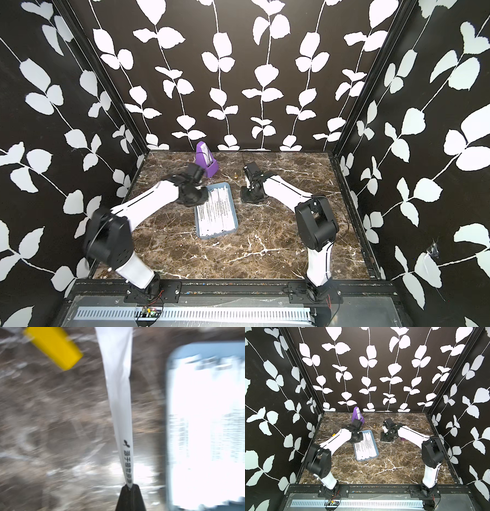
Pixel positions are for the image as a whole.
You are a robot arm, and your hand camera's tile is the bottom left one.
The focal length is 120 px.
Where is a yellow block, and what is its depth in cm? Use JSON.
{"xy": [52, 343], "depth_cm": 15.1}
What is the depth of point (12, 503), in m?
0.20
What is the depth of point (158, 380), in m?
0.19
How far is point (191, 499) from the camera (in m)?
0.22
